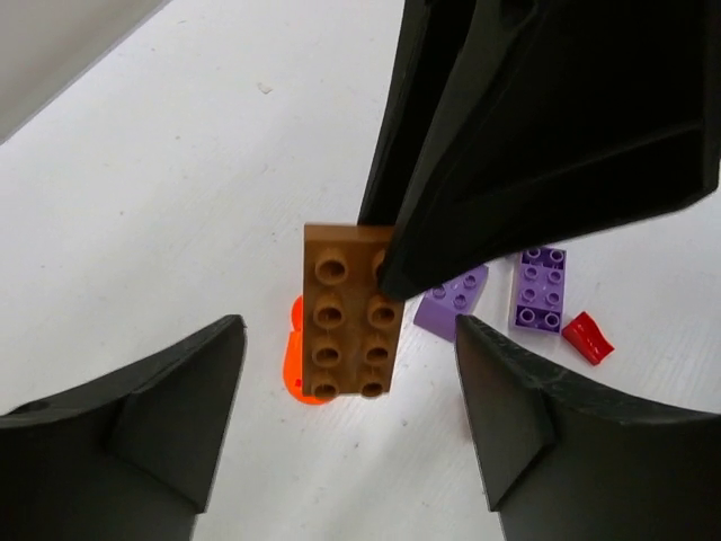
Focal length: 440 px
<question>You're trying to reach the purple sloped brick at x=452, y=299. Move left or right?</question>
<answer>right</answer>
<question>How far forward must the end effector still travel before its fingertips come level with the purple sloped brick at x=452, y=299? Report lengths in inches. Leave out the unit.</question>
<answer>3.8</answer>
